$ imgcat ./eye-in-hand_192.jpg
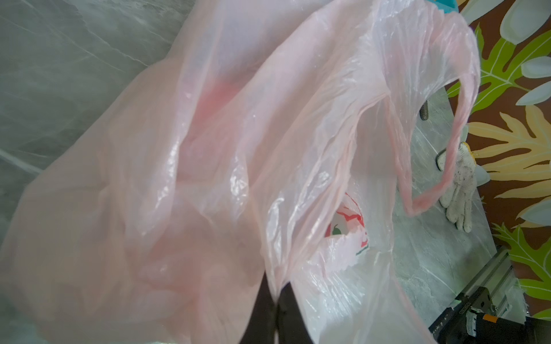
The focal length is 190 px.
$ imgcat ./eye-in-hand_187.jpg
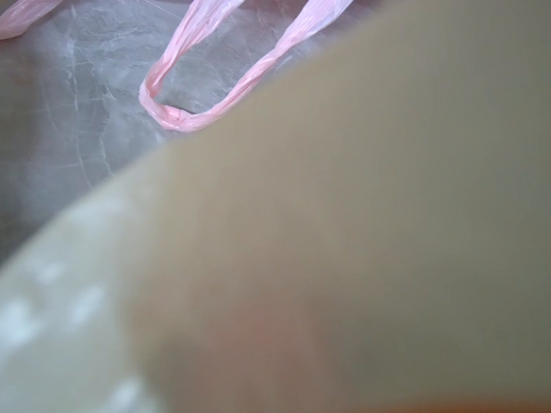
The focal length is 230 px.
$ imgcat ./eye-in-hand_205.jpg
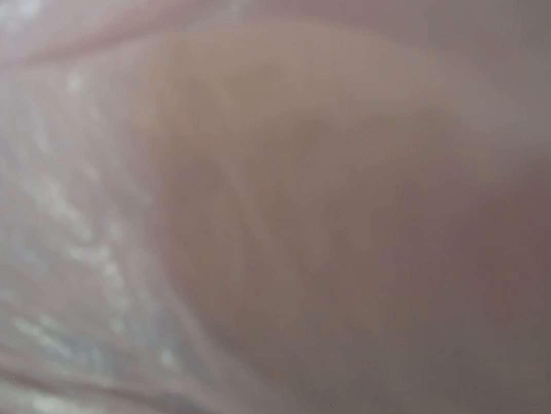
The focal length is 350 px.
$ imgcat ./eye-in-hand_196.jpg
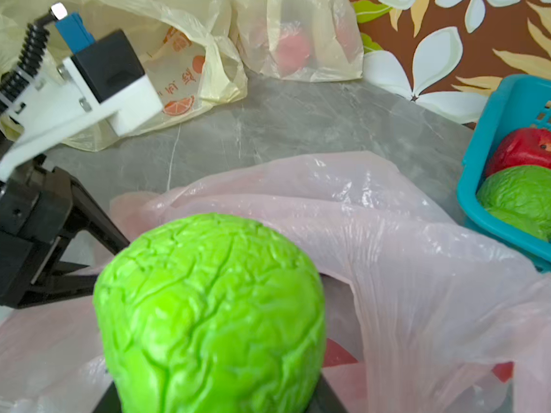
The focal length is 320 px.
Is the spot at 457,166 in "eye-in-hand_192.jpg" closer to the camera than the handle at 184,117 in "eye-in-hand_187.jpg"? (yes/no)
no
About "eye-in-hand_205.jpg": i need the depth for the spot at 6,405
6.8 cm
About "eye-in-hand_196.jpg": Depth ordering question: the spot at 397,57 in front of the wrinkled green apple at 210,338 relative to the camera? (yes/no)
no
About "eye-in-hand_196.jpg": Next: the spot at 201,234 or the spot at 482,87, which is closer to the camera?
the spot at 201,234
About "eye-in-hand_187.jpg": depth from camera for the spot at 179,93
18.3 cm
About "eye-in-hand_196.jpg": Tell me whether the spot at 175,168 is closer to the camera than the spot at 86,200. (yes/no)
no
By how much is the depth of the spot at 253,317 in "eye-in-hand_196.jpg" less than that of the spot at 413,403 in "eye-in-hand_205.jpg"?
3.9 cm
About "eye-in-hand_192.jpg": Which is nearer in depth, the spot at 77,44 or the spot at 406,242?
the spot at 77,44
